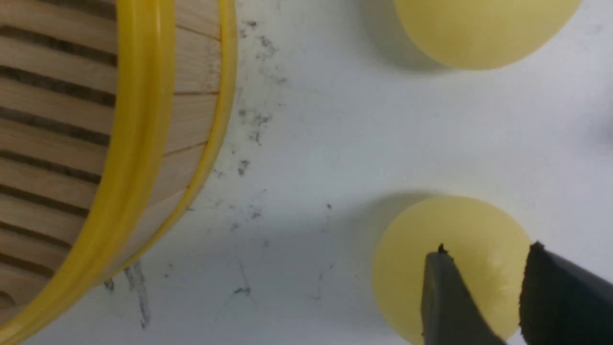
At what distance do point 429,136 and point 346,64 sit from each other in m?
0.04

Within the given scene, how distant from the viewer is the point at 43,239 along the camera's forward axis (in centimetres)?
15.8

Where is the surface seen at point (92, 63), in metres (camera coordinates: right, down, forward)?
(-0.072, -0.038, 0.140)

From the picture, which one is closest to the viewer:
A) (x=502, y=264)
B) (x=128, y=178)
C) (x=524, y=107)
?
(x=128, y=178)

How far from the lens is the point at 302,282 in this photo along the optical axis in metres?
0.18

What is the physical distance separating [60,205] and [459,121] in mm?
145

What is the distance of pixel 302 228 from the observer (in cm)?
17.2

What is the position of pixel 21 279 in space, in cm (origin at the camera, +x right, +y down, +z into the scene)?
(-10.9, 3.7, 16.1)

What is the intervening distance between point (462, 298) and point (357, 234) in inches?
3.15

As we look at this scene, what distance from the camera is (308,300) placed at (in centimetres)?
17.8

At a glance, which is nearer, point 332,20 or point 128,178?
point 128,178

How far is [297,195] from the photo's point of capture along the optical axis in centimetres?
16.9

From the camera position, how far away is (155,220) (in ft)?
0.47

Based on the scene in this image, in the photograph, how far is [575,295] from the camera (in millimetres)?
88

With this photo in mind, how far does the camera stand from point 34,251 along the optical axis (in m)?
0.16

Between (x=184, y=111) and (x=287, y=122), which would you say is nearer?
(x=184, y=111)

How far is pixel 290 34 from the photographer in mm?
157

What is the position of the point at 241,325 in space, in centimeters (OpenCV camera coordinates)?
(-3.1, 6.1, 18.4)

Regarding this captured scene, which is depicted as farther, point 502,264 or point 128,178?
point 502,264

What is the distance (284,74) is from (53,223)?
98mm

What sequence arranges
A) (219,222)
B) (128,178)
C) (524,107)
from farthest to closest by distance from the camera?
(219,222) → (524,107) → (128,178)

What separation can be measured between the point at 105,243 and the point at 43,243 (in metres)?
0.06

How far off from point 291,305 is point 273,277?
0.01 metres
